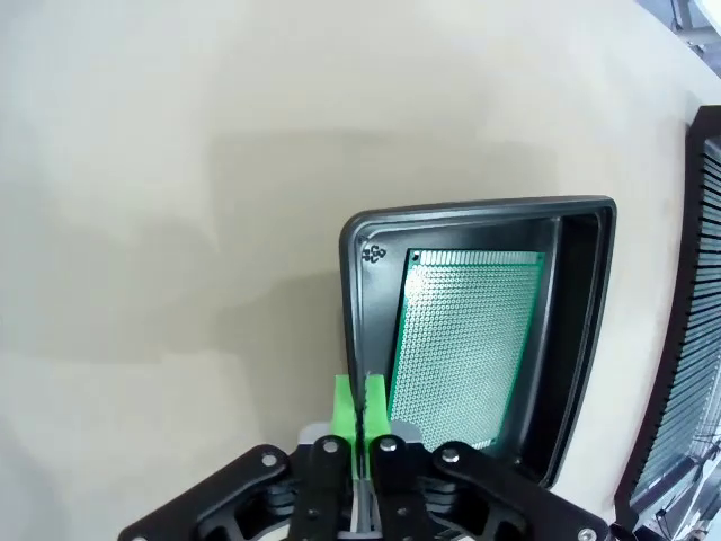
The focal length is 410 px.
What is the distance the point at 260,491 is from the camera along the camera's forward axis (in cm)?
8.9

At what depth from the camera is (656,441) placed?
13.34 inches

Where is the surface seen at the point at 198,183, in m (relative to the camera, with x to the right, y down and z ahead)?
(-0.067, -0.038, 0.156)

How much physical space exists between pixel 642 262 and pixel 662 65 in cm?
19.1

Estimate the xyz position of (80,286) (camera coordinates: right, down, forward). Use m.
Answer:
(-0.119, 0.005, 0.144)

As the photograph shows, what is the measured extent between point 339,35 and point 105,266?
5.72 inches

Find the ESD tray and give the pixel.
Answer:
(366,294)

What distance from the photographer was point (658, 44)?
0.259m

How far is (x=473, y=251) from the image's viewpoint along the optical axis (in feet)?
0.532

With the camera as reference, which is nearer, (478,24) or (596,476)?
(478,24)

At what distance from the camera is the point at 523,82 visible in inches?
8.12

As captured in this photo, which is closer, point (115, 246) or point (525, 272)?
point (115, 246)

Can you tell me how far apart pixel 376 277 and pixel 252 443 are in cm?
11.0

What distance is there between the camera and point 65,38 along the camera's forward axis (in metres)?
0.119

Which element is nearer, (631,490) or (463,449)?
(463,449)

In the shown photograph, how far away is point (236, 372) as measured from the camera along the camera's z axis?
0.583ft

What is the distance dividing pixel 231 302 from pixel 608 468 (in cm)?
41.0

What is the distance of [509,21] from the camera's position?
19.5cm
